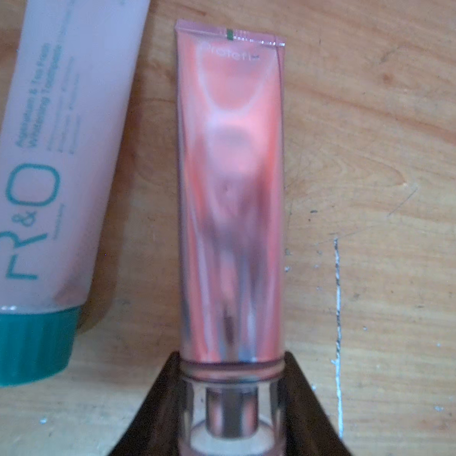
Weighing the pink foil toothpaste tube at pixel (247, 314) against the white-to-pink toothpaste tube at pixel (60, 138), the one closer to the hand is the pink foil toothpaste tube.
